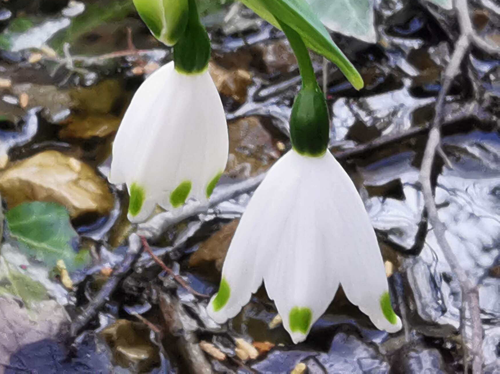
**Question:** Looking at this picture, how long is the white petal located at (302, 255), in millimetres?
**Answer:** 19 millimetres.

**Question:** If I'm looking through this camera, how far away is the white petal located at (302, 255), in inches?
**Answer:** 3.9 inches.

